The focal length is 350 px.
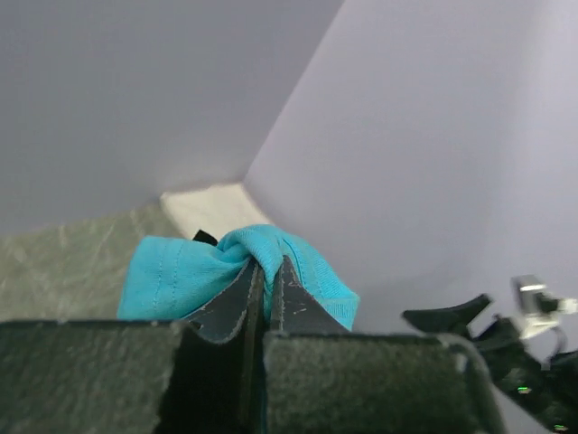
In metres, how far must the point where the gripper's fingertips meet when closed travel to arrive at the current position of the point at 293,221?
0.84

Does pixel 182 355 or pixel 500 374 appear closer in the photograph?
pixel 182 355

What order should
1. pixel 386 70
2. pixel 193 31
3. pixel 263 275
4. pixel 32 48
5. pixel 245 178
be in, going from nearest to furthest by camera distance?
pixel 263 275 → pixel 32 48 → pixel 193 31 → pixel 386 70 → pixel 245 178

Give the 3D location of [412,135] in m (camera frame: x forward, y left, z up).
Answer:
(0.756, -0.267, 0.180)

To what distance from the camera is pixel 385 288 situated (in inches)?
33.96

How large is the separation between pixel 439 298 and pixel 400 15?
0.61 meters

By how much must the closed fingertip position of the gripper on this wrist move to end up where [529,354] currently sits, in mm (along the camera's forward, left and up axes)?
(266, -294, -143)

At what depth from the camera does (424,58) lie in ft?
2.33

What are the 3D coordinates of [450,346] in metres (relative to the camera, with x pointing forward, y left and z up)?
(0.033, -0.015, -0.012)

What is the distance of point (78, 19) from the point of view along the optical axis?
45.8 centimetres

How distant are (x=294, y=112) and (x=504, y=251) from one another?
1.905 ft

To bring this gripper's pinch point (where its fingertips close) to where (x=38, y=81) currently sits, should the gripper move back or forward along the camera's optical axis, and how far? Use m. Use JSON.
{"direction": "forward", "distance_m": 0.331}

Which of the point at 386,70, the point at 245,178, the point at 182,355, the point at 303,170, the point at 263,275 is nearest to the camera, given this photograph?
the point at 182,355

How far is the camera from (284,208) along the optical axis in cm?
100.1

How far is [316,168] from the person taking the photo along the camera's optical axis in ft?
3.00

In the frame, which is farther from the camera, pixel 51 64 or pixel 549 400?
pixel 51 64

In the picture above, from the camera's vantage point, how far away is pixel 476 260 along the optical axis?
72.8cm

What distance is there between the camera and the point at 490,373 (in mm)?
415

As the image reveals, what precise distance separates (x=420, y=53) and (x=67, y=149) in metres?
0.69

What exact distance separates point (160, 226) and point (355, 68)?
57.5cm

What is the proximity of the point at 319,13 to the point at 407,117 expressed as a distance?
297 mm

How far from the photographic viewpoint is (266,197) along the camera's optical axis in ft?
3.38

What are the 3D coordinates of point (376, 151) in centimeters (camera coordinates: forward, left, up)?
(81.1, -20.3, 15.6)

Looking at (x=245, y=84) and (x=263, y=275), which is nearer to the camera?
(x=263, y=275)

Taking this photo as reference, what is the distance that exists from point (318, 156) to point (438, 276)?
40.2 centimetres

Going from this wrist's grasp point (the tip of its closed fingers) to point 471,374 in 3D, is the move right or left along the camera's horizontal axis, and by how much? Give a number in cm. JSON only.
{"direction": "right", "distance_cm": 2.2}

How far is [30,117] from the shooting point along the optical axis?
1.661 feet
